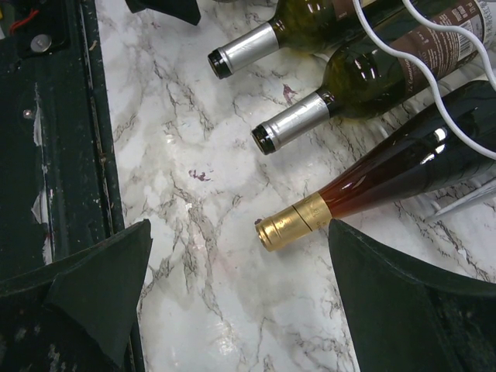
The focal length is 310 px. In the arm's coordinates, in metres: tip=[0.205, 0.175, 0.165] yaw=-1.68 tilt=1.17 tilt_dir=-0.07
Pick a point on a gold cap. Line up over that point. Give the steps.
Gold cap: at (308, 215)
Where the gripper would land: (262, 254)
Gap right in the image ≈ 0.043 m
Gap up in the image ≈ 0.028 m
Image right, in the arm's axes = (cos(yaw), sin(yaw)) = (cos(-1.68), sin(-1.68)) = (-0.109, -0.994)
Image up, in the arm's axes = (-sin(yaw), cos(yaw)) = (0.994, -0.109)
Move = gap right · image right + gap up · image up = 0.043 · (-0.109, -0.994) + 0.028 · (0.994, -0.109) = (0.023, -0.046) m
New position = tip + move = (0.205, 0.175) + (0.023, -0.046) = (0.228, 0.129) m
Distance to move = √(0.023² + (-0.046)²) = 0.051 m
Lined up already (within 0.02 m)? 0.051 ≥ 0.02, so no
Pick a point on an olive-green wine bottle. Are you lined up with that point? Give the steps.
Olive-green wine bottle: at (308, 26)
Where the gripper would land: (262, 254)
Gap right in the image ≈ 0.055 m
Gap up in the image ≈ 0.208 m
Image right, in the arm's axes = (cos(yaw), sin(yaw)) = (cos(-1.68), sin(-1.68)) = (-0.109, -0.994)
Image up, in the arm's axes = (-sin(yaw), cos(yaw)) = (0.994, -0.109)
Move = gap right · image right + gap up · image up = 0.055 · (-0.109, -0.994) + 0.208 · (0.994, -0.109) = (0.201, -0.077) m
New position = tip + move = (0.205, 0.175) + (0.201, -0.077) = (0.406, 0.098) m
Distance to move = √(0.201² + (-0.077)²) = 0.215 m
Lined up (within 0.02 m)? 0.215 ≥ 0.02, so no
